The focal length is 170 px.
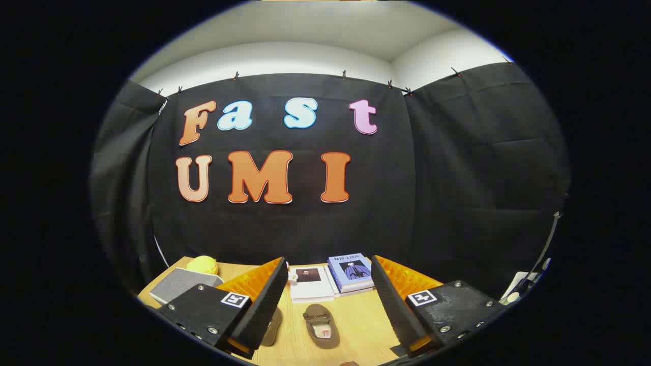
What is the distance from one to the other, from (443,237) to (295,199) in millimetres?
893

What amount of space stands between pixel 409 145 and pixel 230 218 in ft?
4.038

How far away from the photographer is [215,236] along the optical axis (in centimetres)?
77.2

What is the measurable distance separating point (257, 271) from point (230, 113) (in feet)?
3.481

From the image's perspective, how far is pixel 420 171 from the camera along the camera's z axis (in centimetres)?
96.8

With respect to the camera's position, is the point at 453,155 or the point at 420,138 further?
the point at 420,138

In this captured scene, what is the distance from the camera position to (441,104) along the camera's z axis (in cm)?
75.1

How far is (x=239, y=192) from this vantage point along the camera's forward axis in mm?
799

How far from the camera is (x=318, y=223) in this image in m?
0.890

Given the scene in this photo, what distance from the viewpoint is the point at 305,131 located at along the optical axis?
0.873 meters

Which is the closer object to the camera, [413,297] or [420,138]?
[413,297]

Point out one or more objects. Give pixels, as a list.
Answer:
- white wall [326,55]
- shoe [321,325]
- table [355,325]

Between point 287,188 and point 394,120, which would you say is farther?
point 394,120

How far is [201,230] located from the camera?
2.474 feet

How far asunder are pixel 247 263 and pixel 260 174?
0.601 meters

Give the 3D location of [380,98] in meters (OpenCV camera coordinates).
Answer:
(0.359, -0.741, 0.982)

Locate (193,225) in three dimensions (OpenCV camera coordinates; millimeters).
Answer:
(-829, 250, 743)

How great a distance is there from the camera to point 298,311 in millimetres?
407
